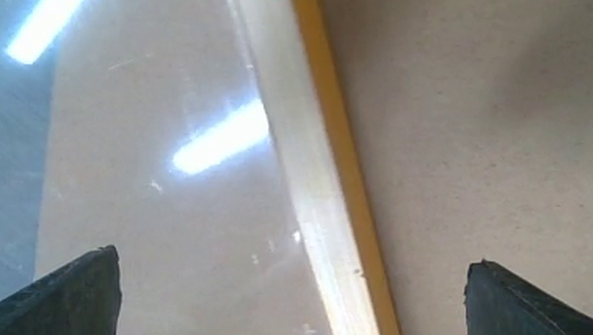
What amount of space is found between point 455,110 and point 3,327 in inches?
4.90

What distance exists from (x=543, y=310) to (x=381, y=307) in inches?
4.14

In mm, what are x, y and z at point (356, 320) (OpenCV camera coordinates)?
(18, 47, 205)

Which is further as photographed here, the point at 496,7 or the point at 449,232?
the point at 449,232

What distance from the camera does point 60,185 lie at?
0.231 metres

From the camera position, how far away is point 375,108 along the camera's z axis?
7.31 inches

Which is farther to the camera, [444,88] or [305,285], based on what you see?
[305,285]

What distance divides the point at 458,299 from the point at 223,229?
7.9cm

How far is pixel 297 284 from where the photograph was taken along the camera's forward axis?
228 mm

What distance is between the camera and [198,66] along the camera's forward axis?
193 mm

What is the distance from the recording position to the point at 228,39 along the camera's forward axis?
186 millimetres

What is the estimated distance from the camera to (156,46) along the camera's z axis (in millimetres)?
193

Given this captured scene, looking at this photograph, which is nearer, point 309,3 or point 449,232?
point 309,3

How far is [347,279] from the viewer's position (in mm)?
196

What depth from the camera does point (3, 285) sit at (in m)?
0.273

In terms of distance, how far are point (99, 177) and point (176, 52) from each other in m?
0.057

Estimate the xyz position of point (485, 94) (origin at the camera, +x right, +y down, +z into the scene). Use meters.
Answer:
(0.049, -0.019, 0.176)

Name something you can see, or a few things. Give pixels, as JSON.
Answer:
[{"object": "clear sheet", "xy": [165, 252]}]
